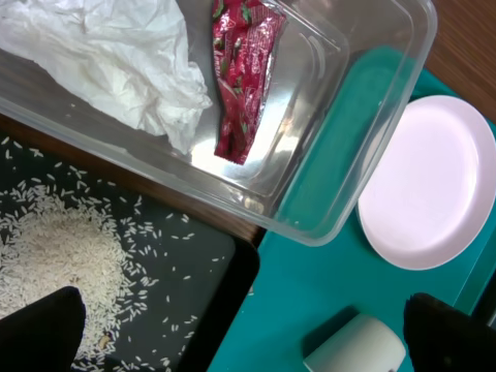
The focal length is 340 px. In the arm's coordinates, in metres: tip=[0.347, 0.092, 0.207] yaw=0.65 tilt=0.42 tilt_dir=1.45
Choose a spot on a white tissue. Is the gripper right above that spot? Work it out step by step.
White tissue: pixel (107, 44)
Going straight down, the gripper lands at: (174, 189)
Gap right in the image ≈ -0.046 m
Gap up in the image ≈ 0.108 m
Image right, in the arm's axes = (cos(yaw), sin(yaw)) = (cos(0.65), sin(0.65)) = (0.796, 0.605)
Image up, in the arm's axes = (-sin(yaw), cos(yaw)) = (-0.605, 0.796)
Move = gap right × image right + gap up × image up = -0.046 × (0.796, 0.605) + 0.108 × (-0.605, 0.796) = (-0.102, 0.058) m
New position = tip + move = (0.347, 0.092) + (-0.102, 0.058) = (0.245, 0.150) m
Distance to move = √((-0.102)² + 0.058²) = 0.117 m
Lined up (within 0.02 m)? 0.117 ≥ 0.02, so no
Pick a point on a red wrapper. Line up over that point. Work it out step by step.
Red wrapper: pixel (248, 24)
Going straight down, the gripper lands at: (174, 189)
Gap right in the image ≈ 0.056 m
Gap up in the image ≈ 0.130 m
Image right, in the arm's axes = (cos(yaw), sin(yaw)) = (cos(0.65), sin(0.65)) = (0.796, 0.605)
Image up, in the arm's axes = (-sin(yaw), cos(yaw)) = (-0.605, 0.796)
Move = gap right × image right + gap up × image up = 0.056 × (0.796, 0.605) + 0.130 × (-0.605, 0.796) = (-0.034, 0.137) m
New position = tip + move = (0.347, 0.092) + (-0.034, 0.137) = (0.313, 0.229) m
Distance to move = √((-0.034)² + 0.137²) = 0.141 m
Lined up before the move (within 0.02 m)? 0.141 ≥ 0.02, so no
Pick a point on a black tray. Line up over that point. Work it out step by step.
Black tray: pixel (207, 296)
Going straight down, the gripper lands at: (174, 189)
Gap right in the image ≈ 0.030 m
Gap up in the image ≈ -0.107 m
Image right, in the arm's axes = (cos(yaw), sin(yaw)) = (cos(0.65), sin(0.65)) = (0.796, 0.605)
Image up, in the arm's axes = (-sin(yaw), cos(yaw)) = (-0.605, 0.796)
Move = gap right × image right + gap up × image up = 0.030 × (0.796, 0.605) + (-0.107) × (-0.605, 0.796) = (0.089, -0.067) m
New position = tip + move = (0.347, 0.092) + (0.089, -0.067) = (0.436, 0.025) m
Distance to move = √(0.089² + (-0.067)²) = 0.111 m
Lined up before the move (within 0.02 m)? 0.111 ≥ 0.02, so no
